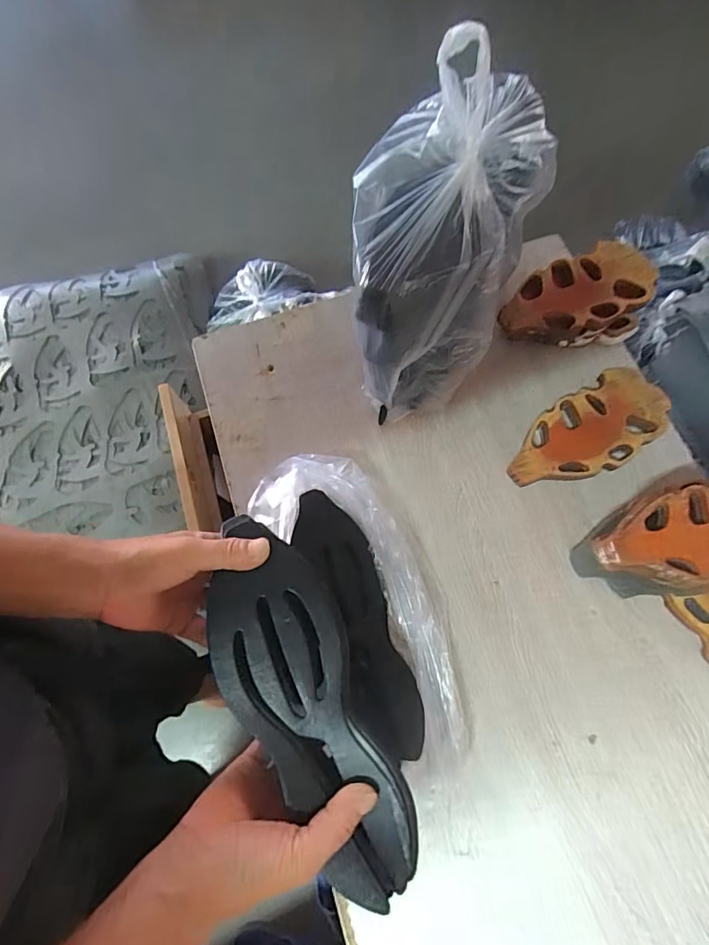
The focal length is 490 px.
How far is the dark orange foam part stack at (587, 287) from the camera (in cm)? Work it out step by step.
Edge pixels: (504, 334), (657, 273)
True size: about 22.1 cm
Size in the image = sqrt((657 - 504)^2 + (334 - 273)^2) = 165 px
Depth = focal length * true size / size in the image = 490 * 22.1 / 165 = 65.6 cm
